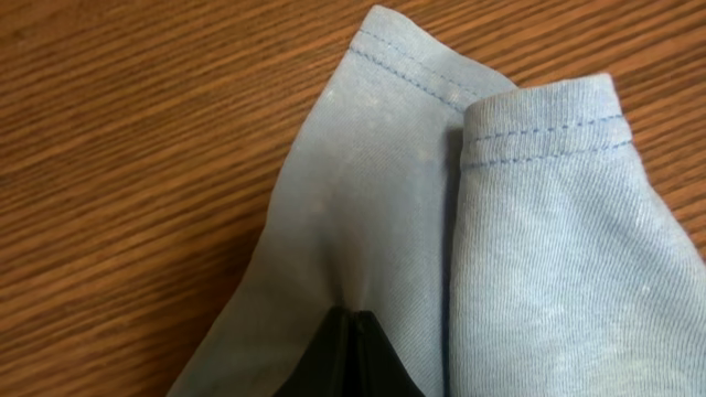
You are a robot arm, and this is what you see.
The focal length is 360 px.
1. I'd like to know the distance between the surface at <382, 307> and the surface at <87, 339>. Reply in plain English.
The distance separating the surface at <382, 307> and the surface at <87, 339> is roughly 8.6 centimetres.
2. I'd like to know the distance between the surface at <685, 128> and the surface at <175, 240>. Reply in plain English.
The distance separating the surface at <685, 128> and the surface at <175, 240> is roughly 15.8 centimetres.
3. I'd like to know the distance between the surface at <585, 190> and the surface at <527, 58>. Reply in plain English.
The distance separating the surface at <585, 190> and the surface at <527, 58> is roughly 4.7 centimetres.
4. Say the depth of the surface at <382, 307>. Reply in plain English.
In this image, the depth of the surface at <382, 307> is roughly 10.0 centimetres.
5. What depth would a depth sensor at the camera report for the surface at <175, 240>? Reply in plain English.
The distance from the camera to the surface at <175, 240> is 10.6 centimetres.
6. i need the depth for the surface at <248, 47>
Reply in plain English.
The camera's distance to the surface at <248, 47> comes out to 11.3 centimetres.
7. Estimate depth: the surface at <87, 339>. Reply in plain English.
The distance from the camera to the surface at <87, 339> is 10.3 centimetres.
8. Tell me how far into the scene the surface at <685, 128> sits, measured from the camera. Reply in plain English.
The camera is separated from the surface at <685, 128> by 10.8 centimetres.
